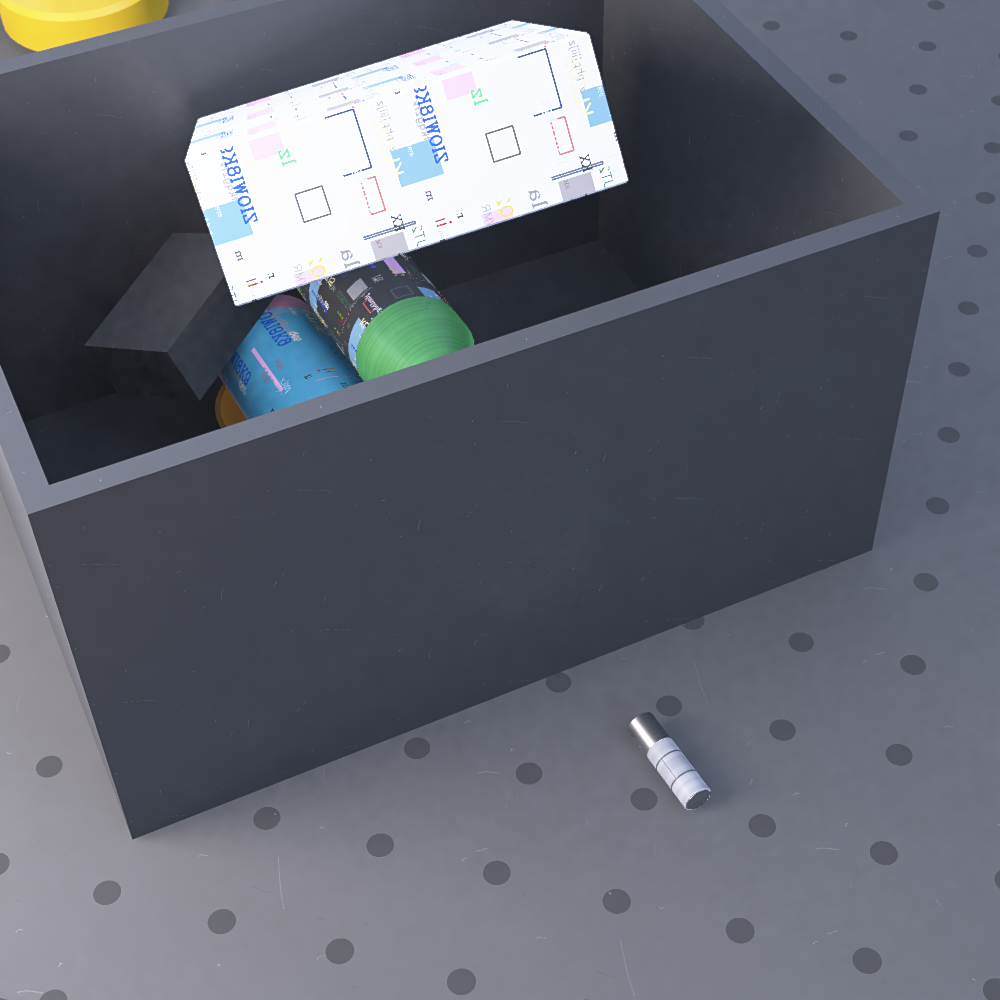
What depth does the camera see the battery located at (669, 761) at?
80.9 centimeters
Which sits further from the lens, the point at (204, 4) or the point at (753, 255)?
the point at (204, 4)
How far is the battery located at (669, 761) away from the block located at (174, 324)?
32.3 centimeters
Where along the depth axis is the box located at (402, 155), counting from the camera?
70.9 centimeters
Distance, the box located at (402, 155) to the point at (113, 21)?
60.6 centimeters
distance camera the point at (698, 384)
76.0 centimeters
